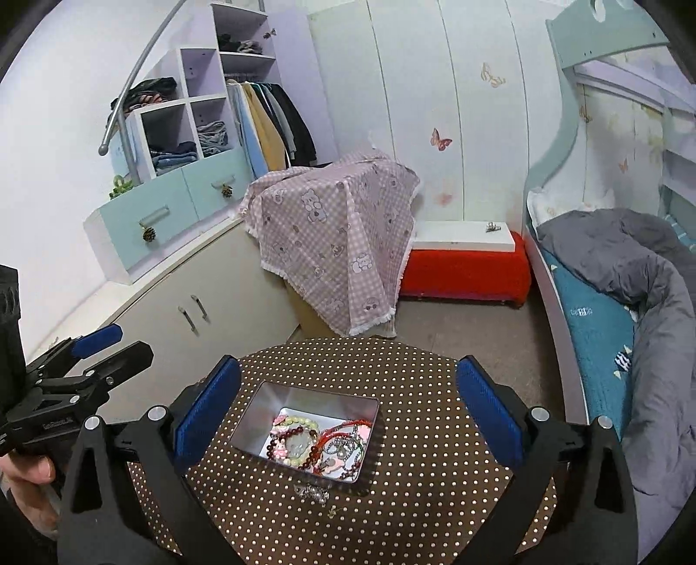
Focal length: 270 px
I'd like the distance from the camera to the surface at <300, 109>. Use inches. roughly 52.3 inches
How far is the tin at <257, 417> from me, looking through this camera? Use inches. roughly 10.7 inches
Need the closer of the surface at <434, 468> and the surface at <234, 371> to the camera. the surface at <234, 371>
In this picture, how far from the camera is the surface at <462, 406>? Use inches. roughly 10.9 inches
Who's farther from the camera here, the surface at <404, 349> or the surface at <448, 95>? the surface at <448, 95>
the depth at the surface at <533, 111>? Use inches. roughly 37.1 inches
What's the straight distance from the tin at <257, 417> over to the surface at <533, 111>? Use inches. roughly 65.6 inches
